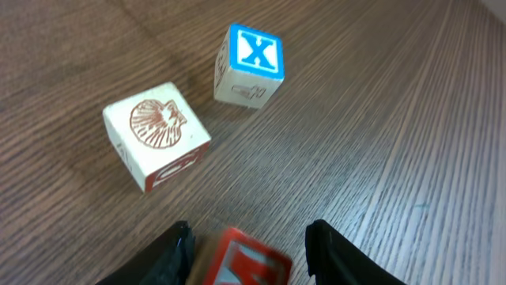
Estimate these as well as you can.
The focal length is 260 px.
Seen from the gripper's frame, the fingertips reach the red-brown shell drawing at (156,119) by moving 3.6 cm left, 3.7 cm up and 2.1 cm forward.
For the fingers to point right at the blue-marked cube, the wrist-cam view says move up.
The blue-marked cube lies ahead of the gripper tips, along the gripper axis, by 5.9 cm.
